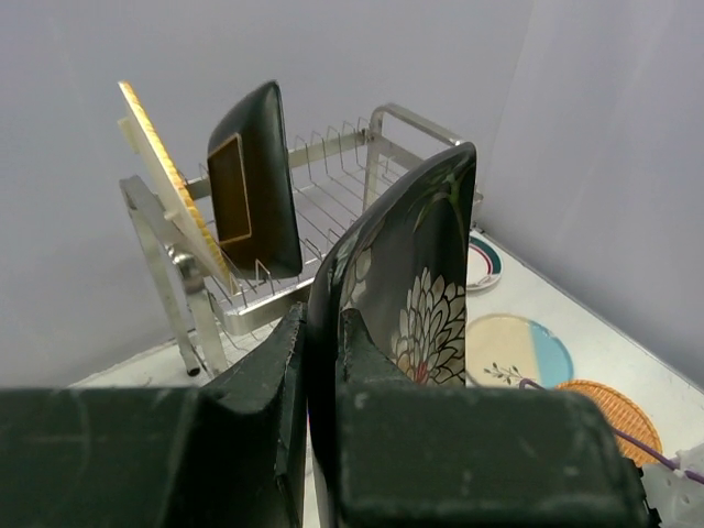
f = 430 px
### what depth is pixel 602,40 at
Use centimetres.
75.9 centimeters

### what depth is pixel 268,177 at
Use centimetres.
40.4 centimeters

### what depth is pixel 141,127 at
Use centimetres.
35.1 centimeters

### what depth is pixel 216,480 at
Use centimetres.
4.6 centimeters

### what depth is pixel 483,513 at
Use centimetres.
2.9 centimeters

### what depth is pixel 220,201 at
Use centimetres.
48.4 centimeters

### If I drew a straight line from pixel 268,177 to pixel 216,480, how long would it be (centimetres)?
37.8 centimeters

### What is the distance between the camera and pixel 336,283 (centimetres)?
12.3 centimeters

